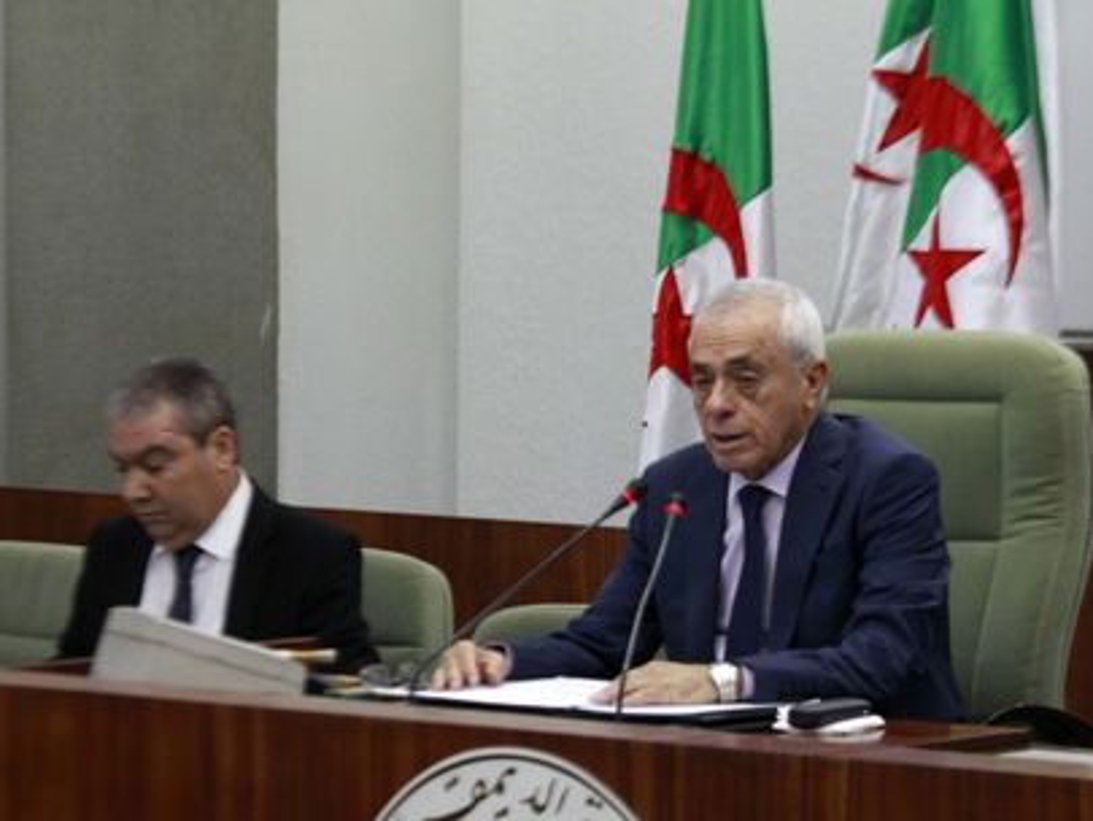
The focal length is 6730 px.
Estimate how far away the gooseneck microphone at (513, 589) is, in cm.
756.5
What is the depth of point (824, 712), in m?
6.77
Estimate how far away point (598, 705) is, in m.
6.73
